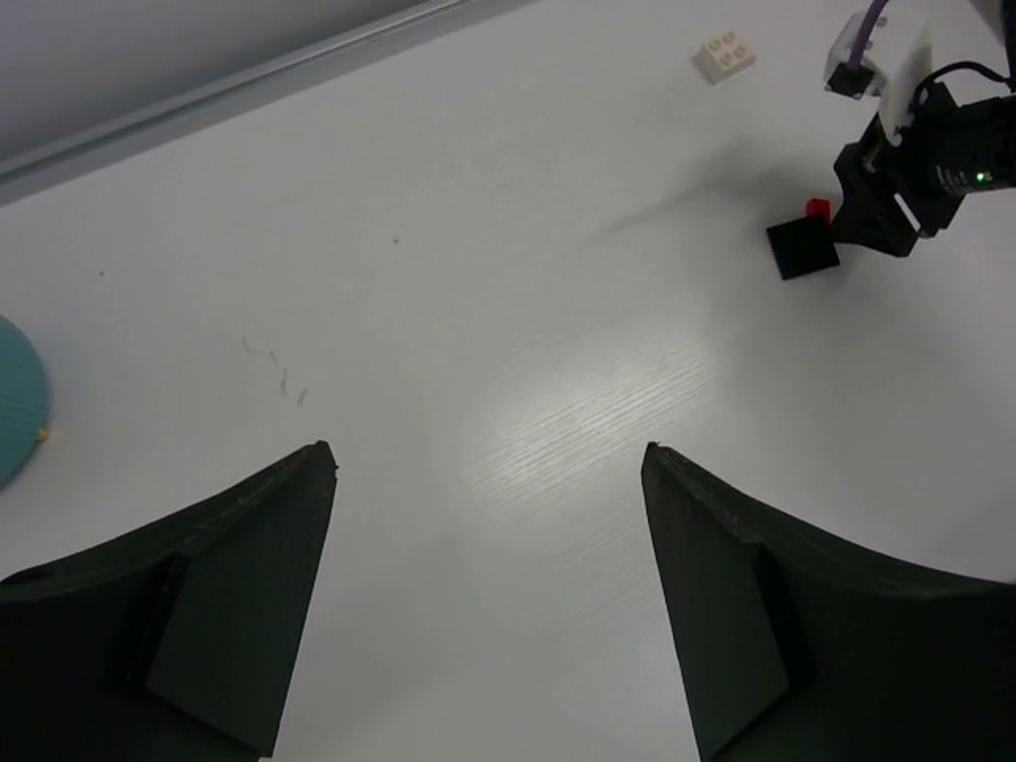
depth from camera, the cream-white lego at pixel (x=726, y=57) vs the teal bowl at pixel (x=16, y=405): farther
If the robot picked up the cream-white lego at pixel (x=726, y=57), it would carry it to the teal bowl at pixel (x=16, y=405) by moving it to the left in the frame.
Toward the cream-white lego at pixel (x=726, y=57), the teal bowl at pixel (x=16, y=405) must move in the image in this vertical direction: up.
